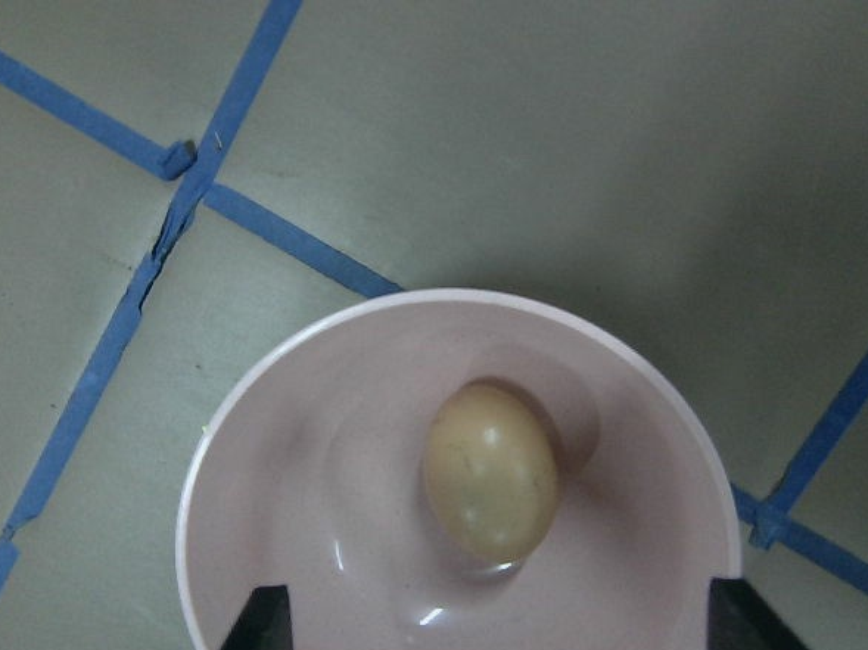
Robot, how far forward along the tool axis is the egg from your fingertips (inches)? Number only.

2

